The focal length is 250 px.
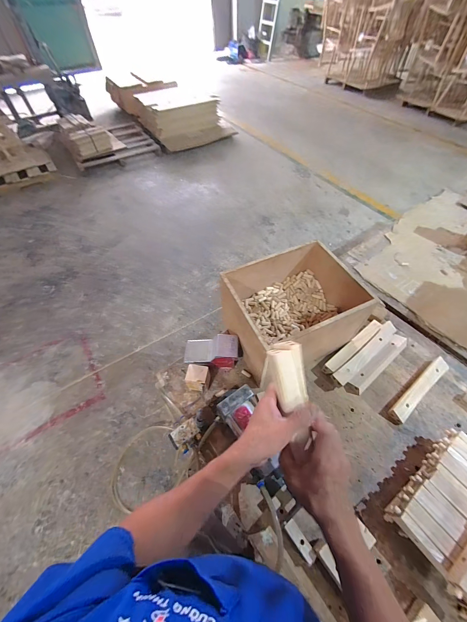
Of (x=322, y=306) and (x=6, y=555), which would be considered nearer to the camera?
(x=322, y=306)

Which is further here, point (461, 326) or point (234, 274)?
point (461, 326)

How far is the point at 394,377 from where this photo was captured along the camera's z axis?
0.761 m

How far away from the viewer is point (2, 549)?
1119 millimetres

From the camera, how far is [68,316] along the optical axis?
1.882 meters

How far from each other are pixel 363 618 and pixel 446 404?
0.589 meters

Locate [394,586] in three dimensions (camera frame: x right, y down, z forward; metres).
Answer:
(0.322, 0.551, 0.509)

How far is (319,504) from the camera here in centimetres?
38.1

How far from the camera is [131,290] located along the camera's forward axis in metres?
2.068

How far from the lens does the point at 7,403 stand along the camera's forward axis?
4.984 feet

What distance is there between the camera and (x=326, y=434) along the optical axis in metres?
0.406

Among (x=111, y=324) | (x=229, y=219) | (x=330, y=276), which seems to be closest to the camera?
(x=330, y=276)

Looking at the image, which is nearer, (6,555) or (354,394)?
(354,394)

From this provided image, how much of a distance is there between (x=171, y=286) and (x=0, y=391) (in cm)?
127.5

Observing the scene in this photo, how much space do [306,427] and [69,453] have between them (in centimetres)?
143.3

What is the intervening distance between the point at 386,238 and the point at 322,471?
104.3 centimetres

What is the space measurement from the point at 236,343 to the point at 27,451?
141.7cm

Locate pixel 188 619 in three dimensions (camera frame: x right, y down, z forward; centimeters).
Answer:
(-3.8, 26.3, 21.7)

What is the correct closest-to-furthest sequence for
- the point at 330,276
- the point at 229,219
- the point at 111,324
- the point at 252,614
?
the point at 252,614
the point at 330,276
the point at 111,324
the point at 229,219

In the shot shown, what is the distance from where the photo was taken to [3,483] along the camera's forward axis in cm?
126.7

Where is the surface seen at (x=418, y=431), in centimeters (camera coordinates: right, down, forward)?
(48.7, 31.8, 67.1)

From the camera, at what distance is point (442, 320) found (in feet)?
2.844

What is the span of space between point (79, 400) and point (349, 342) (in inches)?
63.15
